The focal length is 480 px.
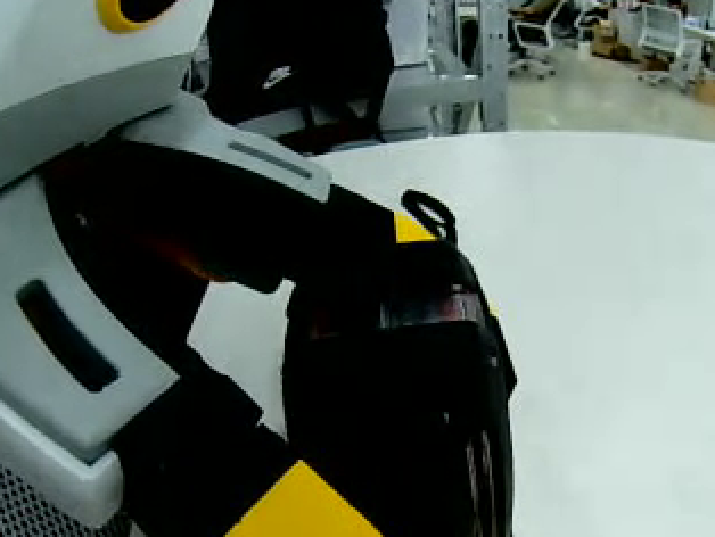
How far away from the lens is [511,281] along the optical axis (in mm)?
228

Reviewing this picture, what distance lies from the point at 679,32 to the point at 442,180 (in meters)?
3.735

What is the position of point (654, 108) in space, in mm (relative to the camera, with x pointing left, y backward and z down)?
(-1739, -2515, -1144)

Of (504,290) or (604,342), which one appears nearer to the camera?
(604,342)

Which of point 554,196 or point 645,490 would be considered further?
point 554,196

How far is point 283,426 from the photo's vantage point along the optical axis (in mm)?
181

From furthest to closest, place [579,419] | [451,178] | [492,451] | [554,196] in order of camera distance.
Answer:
1. [451,178]
2. [554,196]
3. [579,419]
4. [492,451]

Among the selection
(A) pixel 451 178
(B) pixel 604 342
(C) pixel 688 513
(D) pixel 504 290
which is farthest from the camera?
(A) pixel 451 178

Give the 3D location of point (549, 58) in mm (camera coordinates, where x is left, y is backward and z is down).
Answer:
(-1359, -3333, -1745)

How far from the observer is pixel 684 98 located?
2712 millimetres

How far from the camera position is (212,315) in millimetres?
253

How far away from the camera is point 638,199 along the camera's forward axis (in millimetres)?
289

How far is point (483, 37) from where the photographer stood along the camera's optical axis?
75.5cm

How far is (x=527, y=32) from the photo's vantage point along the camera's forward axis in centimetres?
348.6

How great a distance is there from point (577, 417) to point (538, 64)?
3.557m

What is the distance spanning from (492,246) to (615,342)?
0.091 meters

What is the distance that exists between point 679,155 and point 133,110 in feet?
1.375

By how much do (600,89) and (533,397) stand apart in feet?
10.821

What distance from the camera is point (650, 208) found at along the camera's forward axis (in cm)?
27.8

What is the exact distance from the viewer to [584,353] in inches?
7.11

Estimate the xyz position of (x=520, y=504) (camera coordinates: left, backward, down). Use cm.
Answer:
(-5.1, -13.2, 7.4)

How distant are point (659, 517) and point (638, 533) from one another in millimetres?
10

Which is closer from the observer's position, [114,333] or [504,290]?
[114,333]
